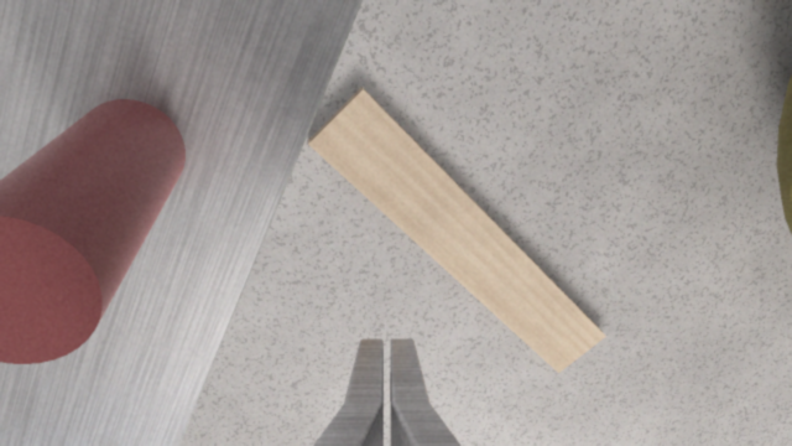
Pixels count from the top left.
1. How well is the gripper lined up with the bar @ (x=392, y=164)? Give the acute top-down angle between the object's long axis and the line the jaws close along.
47 deg.
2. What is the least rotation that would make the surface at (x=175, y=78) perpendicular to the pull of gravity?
0 deg.
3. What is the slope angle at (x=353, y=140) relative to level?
0 deg.
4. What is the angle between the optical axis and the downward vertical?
27 deg.
